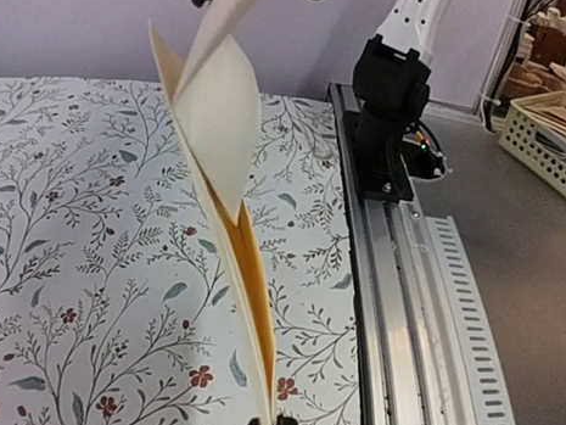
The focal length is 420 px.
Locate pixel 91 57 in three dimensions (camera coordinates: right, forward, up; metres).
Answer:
(-0.346, 0.667, 0.284)

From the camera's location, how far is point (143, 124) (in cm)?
53.0

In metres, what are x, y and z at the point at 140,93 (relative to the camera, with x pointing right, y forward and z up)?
(-0.219, 0.598, 0.185)

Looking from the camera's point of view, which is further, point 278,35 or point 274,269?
point 278,35

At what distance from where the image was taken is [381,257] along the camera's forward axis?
405 mm

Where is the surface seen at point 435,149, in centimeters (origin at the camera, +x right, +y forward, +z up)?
(22.1, 57.3, 9.2)

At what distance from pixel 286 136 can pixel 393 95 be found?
0.17m

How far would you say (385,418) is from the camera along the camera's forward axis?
279mm

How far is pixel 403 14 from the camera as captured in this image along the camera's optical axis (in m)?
0.42

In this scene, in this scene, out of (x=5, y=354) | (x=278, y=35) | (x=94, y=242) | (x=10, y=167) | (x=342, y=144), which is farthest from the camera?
(x=278, y=35)

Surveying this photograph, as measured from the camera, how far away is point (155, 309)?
0.33 metres

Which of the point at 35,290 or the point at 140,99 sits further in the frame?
the point at 140,99

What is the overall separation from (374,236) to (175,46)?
1.559 feet

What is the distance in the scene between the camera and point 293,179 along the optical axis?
480 millimetres

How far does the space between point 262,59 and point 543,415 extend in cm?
64.4

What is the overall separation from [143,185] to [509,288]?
413mm

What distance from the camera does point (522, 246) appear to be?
449 mm

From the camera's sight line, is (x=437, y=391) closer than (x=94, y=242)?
Yes

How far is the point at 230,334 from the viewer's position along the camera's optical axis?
1.044 feet

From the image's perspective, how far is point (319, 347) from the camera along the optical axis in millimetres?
320

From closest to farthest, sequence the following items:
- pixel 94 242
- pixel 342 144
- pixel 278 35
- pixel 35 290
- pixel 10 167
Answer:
pixel 35 290
pixel 94 242
pixel 10 167
pixel 342 144
pixel 278 35

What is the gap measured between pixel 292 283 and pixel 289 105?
0.34m

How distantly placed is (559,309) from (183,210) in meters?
0.42
